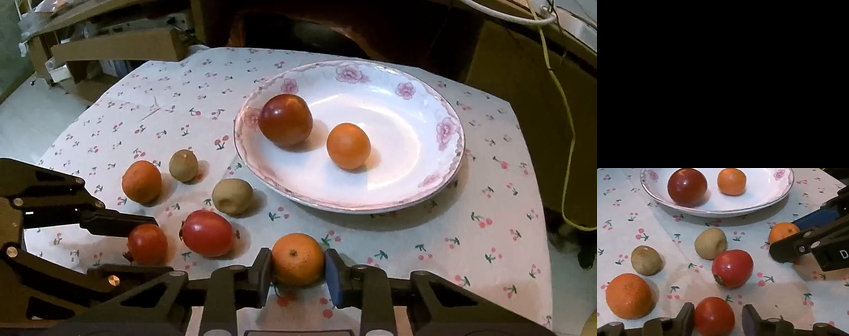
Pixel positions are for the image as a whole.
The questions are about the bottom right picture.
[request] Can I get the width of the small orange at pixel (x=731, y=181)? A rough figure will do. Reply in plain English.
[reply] Best guess: 34 millimetres.
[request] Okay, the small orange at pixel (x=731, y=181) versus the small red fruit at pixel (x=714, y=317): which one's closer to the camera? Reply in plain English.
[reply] That's the small red fruit.
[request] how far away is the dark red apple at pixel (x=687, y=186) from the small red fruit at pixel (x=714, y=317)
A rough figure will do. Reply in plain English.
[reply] Just about 139 millimetres.
